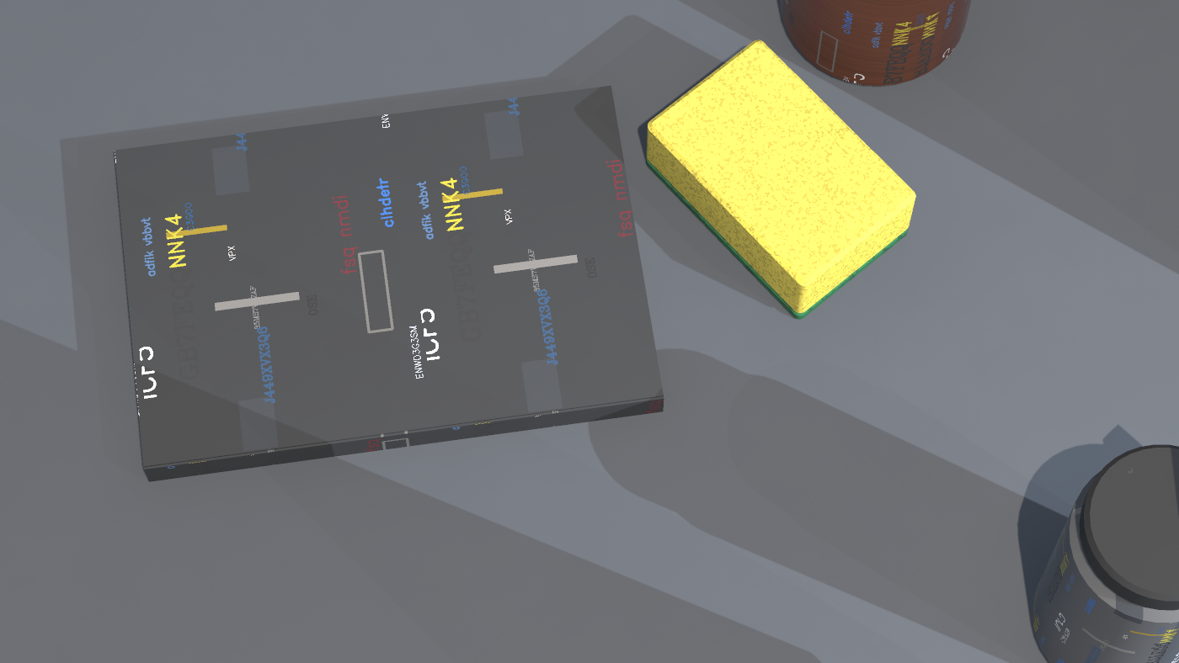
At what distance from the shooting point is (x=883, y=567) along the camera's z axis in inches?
48.10

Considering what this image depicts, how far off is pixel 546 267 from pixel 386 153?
90mm

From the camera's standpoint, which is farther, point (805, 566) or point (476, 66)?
point (476, 66)

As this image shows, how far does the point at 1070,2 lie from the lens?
4.363 ft

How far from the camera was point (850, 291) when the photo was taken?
127.2 centimetres

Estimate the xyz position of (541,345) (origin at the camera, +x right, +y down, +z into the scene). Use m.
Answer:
(-0.020, 0.006, 1.245)

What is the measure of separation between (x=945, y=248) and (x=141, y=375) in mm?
356

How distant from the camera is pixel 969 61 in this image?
1.317 metres

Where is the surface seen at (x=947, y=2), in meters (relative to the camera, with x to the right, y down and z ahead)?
(0.155, -0.142, 1.254)

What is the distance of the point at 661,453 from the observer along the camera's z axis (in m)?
1.242

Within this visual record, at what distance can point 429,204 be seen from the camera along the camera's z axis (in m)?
1.271

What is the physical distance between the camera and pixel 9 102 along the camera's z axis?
1.310 meters

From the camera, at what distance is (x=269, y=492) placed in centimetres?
123.5

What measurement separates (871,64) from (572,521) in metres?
0.247

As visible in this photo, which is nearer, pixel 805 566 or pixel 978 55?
pixel 805 566

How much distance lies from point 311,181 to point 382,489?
5.66 inches
